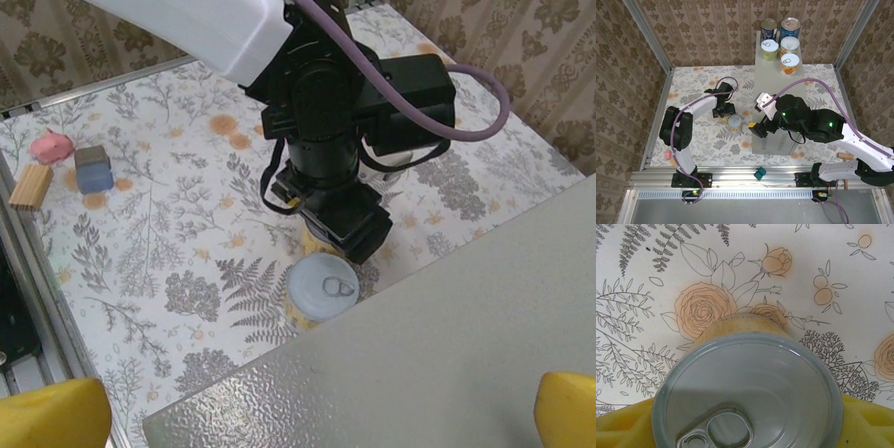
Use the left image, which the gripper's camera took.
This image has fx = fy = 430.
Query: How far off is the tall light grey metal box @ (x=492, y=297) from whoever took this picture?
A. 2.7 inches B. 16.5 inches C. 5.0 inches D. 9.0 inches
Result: C. 5.0 inches
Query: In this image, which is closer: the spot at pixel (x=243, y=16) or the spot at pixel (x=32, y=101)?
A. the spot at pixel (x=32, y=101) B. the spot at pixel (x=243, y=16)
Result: B. the spot at pixel (x=243, y=16)
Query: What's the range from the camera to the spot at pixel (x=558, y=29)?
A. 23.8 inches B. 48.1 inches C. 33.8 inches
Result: A. 23.8 inches
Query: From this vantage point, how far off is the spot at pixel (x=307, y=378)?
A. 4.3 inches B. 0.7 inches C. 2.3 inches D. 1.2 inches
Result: A. 4.3 inches
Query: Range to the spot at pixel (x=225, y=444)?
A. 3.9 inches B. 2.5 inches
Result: A. 3.9 inches
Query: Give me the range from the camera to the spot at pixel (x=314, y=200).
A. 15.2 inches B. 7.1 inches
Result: A. 15.2 inches
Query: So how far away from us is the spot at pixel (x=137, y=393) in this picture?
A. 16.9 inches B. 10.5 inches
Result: A. 16.9 inches
